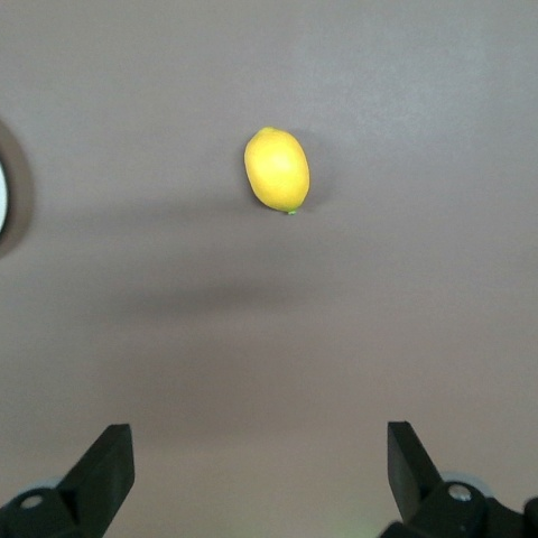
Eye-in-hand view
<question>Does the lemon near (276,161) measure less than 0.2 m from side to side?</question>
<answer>yes</answer>
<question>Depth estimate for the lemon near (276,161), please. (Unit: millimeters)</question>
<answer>I'd estimate 428 mm.</answer>
